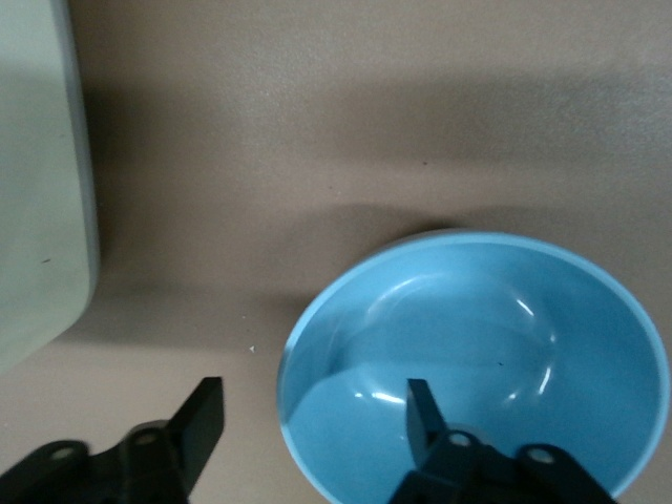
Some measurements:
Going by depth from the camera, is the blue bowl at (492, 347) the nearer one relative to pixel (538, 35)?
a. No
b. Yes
a. No
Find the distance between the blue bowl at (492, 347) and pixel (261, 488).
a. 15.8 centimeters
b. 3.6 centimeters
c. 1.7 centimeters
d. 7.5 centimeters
a. 15.8 centimeters
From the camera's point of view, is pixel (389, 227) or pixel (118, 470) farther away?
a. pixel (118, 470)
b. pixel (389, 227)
b. pixel (389, 227)
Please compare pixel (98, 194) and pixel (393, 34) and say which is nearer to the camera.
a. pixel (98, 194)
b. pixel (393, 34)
b. pixel (393, 34)
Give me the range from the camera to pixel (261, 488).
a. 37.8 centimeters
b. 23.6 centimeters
b. 23.6 centimeters
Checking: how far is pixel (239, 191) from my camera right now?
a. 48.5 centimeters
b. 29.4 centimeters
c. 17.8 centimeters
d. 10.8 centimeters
c. 17.8 centimeters
